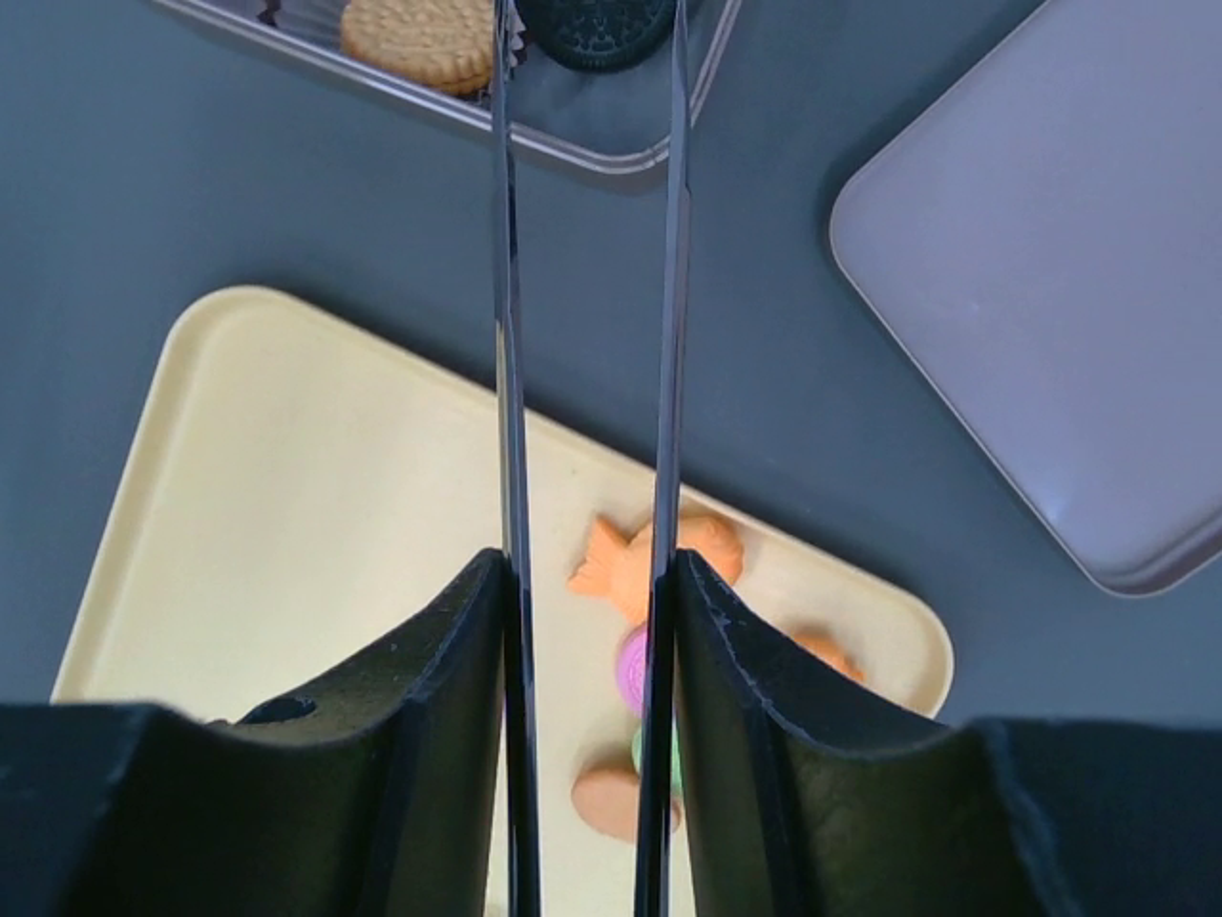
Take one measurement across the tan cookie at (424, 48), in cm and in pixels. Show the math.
Actual size ≈ 4.4 cm
Opposite edges: (340, 48), (491, 48)
Apparent size = 491 − 340 = 151 px
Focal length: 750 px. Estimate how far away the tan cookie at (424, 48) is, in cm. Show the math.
Depth = focal length × actual size / apparent size = 750 × 4.4 / 151 = 21.9 cm
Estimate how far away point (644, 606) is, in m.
0.27
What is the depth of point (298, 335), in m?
0.27
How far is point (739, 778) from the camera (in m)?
0.08
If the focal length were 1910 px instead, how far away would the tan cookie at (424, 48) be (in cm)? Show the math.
Depth = focal length × actual size / apparent size = 1910 × 4.4 / 151 = 55.7 cm
